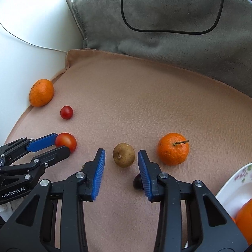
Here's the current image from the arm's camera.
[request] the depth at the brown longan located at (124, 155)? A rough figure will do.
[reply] Around 13 cm.
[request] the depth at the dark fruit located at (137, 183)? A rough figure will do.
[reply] Around 12 cm.
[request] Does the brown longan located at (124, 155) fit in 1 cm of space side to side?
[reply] No.
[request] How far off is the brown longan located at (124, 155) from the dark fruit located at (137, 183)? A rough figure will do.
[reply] Looks like 3 cm.
